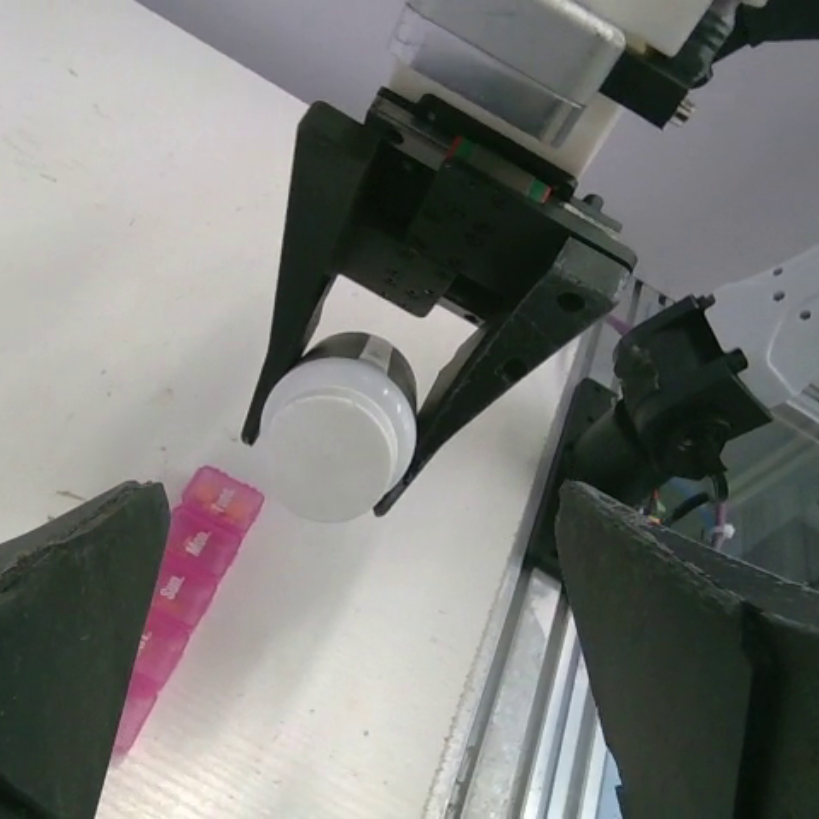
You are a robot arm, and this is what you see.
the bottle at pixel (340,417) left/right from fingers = left: 0.005 m
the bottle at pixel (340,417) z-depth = 0.189 m
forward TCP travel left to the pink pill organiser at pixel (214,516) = 0.098 m
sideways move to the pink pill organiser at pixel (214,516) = left: 0.075 m
